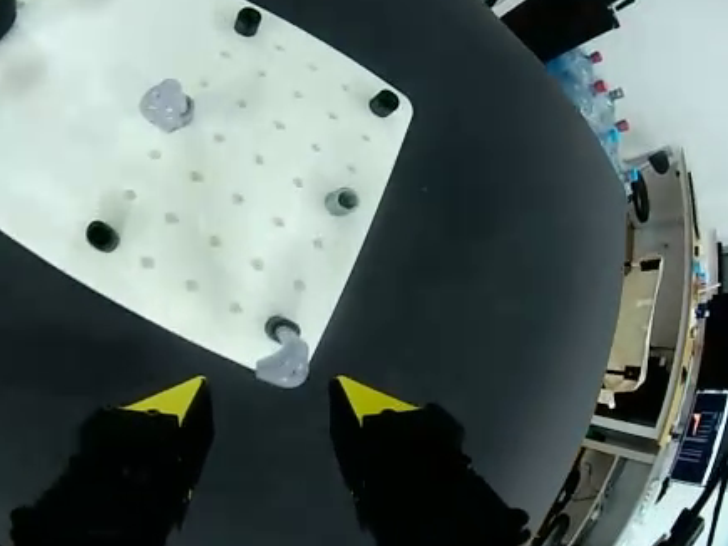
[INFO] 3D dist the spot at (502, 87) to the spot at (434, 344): 20.2cm
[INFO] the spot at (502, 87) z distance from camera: 24.0cm
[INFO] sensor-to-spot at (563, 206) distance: 27.4cm
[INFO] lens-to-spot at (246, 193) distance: 13.8cm
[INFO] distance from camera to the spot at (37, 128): 9.0cm
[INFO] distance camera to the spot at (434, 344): 19.3cm
